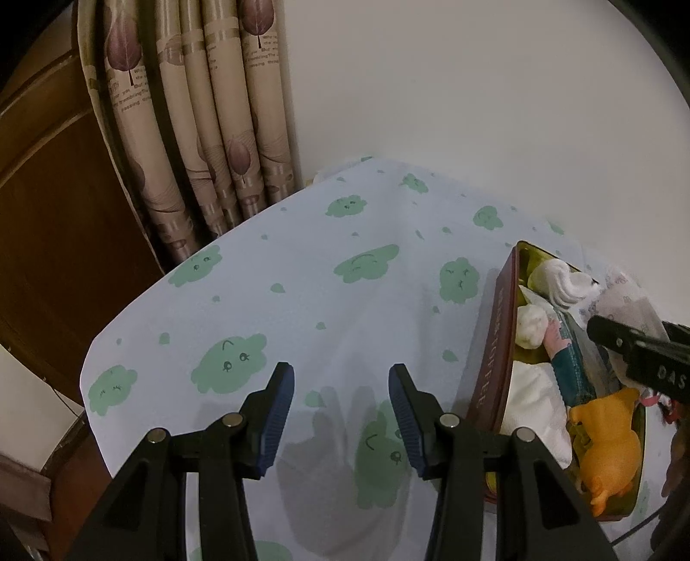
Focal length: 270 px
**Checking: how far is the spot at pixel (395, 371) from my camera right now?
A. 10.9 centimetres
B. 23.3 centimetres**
A

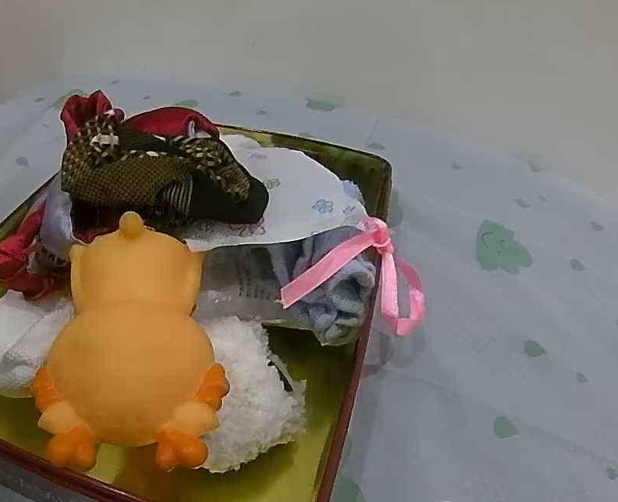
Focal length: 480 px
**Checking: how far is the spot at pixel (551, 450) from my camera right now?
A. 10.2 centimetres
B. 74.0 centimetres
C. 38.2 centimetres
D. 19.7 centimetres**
D

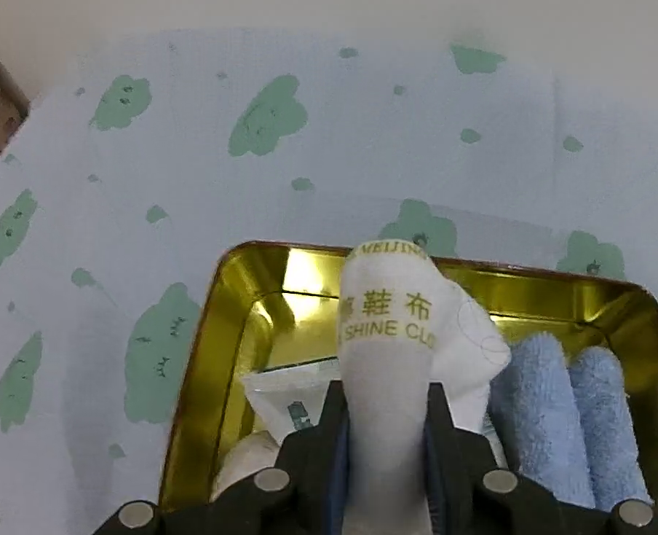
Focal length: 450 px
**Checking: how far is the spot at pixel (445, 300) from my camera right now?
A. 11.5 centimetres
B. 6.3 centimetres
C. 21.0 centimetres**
A

